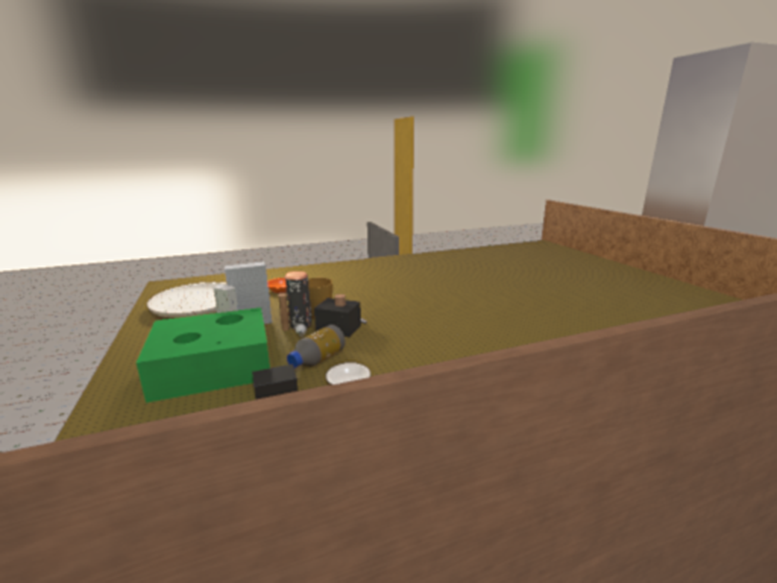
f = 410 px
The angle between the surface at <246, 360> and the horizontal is 90 degrees.
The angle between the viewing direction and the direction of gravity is 70 degrees.
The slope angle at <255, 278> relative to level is 90 degrees.
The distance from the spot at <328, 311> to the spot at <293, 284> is 4.0 in.
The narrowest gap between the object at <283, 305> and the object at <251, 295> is 1.9 in.
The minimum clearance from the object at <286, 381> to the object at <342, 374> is 2.1 in.
